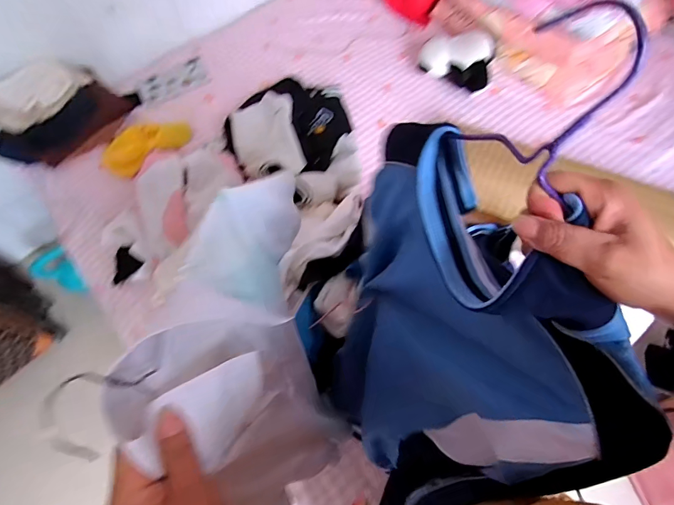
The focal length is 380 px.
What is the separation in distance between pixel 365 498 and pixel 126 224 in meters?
0.884

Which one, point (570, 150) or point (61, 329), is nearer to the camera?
point (570, 150)

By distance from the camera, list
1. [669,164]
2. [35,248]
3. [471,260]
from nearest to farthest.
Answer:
1. [471,260]
2. [669,164]
3. [35,248]

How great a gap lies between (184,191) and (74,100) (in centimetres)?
60.2

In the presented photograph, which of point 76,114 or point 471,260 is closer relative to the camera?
point 471,260

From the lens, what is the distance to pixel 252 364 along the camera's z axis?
359 millimetres

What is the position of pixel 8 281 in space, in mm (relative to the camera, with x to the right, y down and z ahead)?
(-1205, 107, 1558)

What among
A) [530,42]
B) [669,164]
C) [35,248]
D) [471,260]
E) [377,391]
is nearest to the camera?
[471,260]

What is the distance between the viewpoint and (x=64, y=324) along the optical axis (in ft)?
5.034

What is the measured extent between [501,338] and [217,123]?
1.209 metres

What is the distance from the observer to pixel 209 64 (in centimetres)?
142.4

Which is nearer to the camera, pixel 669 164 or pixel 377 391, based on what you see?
pixel 377 391

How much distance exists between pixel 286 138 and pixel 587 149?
0.929 metres

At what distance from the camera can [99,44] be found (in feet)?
4.603

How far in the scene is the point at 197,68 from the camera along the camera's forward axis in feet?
4.677

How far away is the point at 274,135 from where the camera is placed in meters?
1.114

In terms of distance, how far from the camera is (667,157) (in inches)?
40.15

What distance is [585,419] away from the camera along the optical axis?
0.277m

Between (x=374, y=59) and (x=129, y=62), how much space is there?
2.910 ft

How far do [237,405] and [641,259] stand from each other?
31.8cm

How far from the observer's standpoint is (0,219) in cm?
161.7

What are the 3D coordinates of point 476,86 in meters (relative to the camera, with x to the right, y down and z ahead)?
(0.466, -0.549, 1.217)

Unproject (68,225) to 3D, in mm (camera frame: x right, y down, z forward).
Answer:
(-767, -78, 1195)
